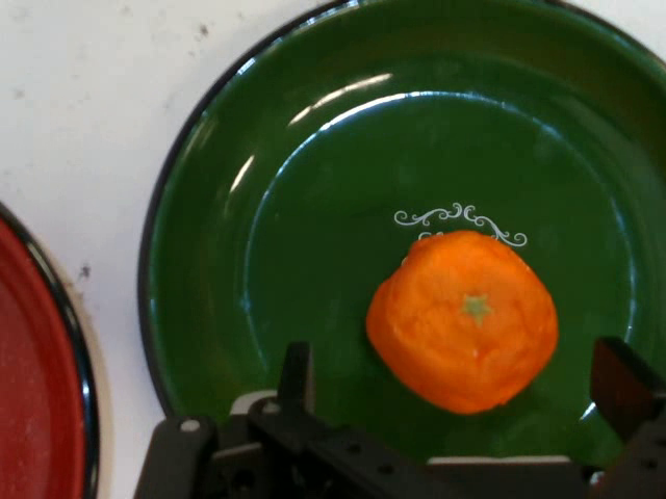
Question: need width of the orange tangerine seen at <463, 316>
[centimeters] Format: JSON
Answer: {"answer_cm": 5.8}

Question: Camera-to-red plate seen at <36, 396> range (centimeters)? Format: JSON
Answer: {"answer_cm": 24.1}

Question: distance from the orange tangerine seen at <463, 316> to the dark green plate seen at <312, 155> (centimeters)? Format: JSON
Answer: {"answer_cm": 9.9}

